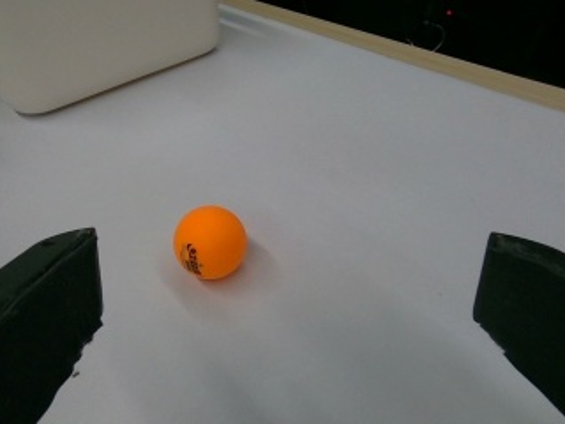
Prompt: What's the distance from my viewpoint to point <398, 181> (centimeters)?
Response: 27.5 centimeters

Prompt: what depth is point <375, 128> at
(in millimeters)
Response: 327 millimeters

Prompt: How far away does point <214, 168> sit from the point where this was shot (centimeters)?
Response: 28.9 centimeters

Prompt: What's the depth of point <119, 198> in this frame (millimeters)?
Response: 265 millimeters

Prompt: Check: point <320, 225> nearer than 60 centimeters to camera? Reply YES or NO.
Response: YES

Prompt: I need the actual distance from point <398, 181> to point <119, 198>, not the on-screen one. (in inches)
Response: 7.8 inches

